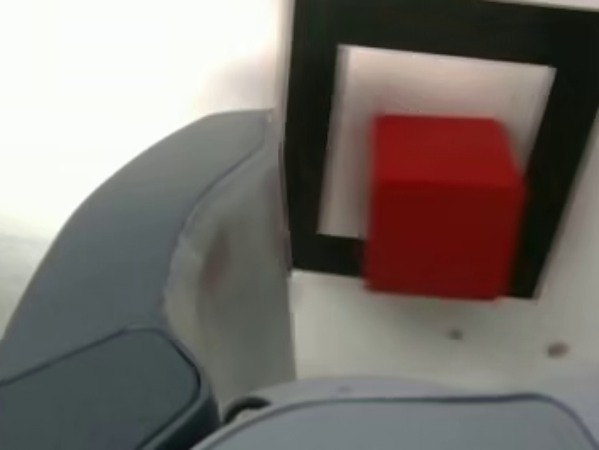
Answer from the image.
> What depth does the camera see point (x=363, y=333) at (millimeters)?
261 millimeters
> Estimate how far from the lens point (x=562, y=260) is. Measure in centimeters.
23.2 centimeters
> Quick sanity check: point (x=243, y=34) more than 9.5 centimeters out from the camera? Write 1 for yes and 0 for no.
1
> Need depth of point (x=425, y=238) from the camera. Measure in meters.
0.186 meters
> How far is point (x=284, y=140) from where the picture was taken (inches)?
8.5 inches
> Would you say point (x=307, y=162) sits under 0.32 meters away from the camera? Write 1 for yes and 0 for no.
1
